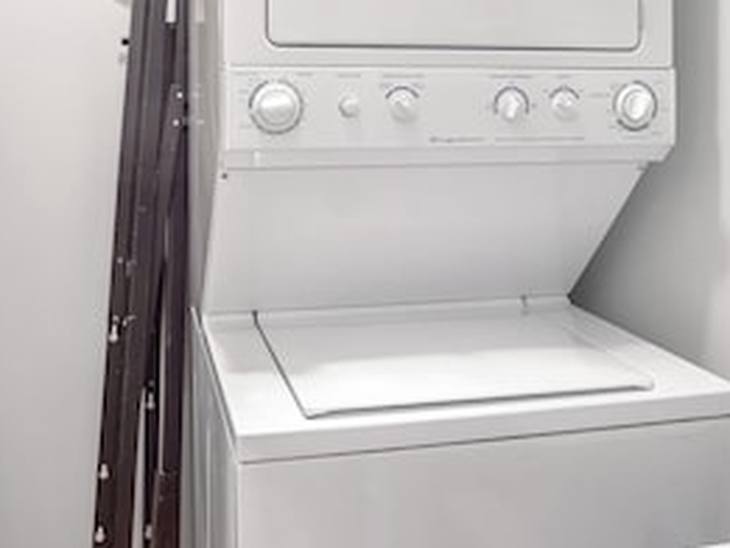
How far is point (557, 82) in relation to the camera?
1504mm

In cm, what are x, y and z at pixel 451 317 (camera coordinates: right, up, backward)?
(18, -8, -184)

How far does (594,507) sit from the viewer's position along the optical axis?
1.43 metres

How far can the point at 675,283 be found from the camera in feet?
6.07

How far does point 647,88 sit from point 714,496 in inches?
28.5

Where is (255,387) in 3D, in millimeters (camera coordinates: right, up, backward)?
(-191, -186, -1426)

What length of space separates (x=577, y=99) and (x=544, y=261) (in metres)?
0.44

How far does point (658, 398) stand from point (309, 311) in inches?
27.7

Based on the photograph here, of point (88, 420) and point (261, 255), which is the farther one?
point (88, 420)

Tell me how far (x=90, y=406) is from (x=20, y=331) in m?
0.29

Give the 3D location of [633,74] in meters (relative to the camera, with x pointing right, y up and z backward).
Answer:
(0.50, 0.38, -1.56)

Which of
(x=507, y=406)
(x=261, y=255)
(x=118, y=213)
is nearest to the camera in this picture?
(x=507, y=406)

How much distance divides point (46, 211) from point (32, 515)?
84cm

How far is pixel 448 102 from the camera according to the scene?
4.75 ft

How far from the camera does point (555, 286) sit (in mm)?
1929

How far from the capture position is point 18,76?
209 centimetres

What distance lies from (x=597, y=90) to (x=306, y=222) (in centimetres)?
60

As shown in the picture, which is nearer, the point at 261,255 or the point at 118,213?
the point at 261,255

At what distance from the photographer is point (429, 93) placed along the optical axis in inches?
56.4

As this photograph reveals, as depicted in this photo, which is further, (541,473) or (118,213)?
(118,213)

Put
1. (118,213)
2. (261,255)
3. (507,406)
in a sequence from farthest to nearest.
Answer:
(118,213), (261,255), (507,406)

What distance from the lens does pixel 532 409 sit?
1381mm

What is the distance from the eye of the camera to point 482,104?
147 cm
